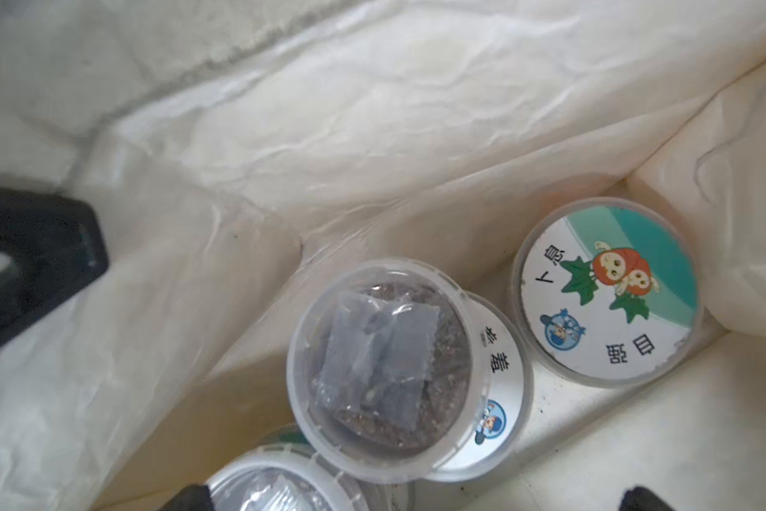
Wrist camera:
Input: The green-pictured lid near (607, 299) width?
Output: 3.2 inches.
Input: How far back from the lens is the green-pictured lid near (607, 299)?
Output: 7.4 inches.
